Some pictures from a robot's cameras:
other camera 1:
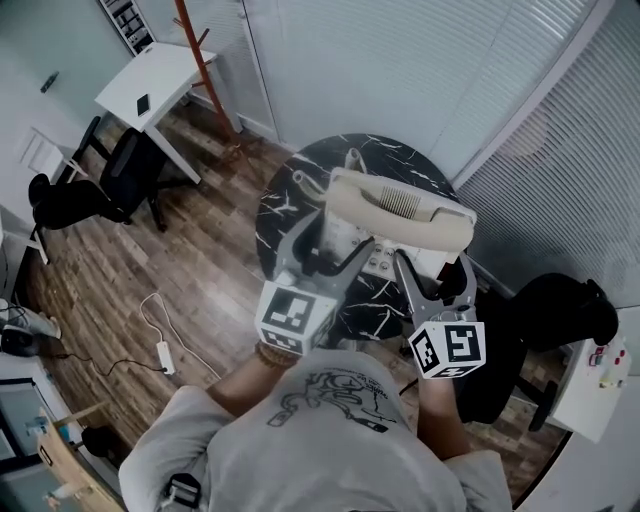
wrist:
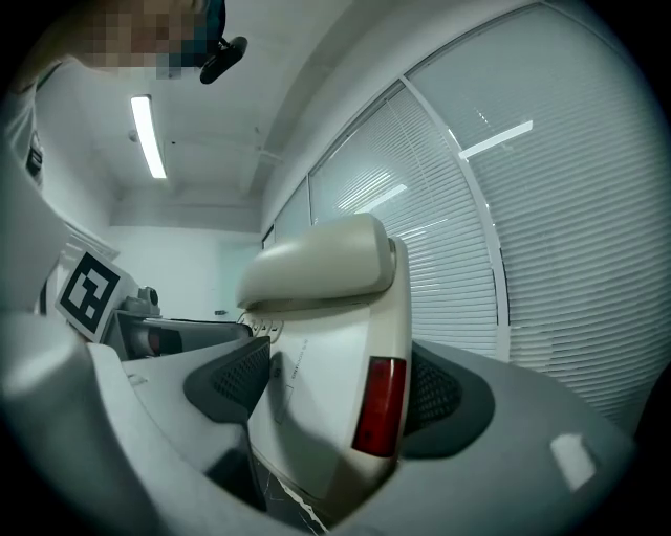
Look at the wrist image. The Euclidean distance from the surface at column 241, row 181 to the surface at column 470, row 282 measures 369.3 centimetres.
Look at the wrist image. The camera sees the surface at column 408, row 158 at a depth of 67.0 centimetres.
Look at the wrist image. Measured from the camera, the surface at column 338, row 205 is 111.8 centimetres away.
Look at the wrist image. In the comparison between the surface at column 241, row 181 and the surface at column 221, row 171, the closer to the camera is the surface at column 221, row 171.
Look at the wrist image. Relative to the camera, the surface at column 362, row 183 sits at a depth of 92.8 centimetres.
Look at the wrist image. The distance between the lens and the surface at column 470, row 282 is 48.0 centimetres.
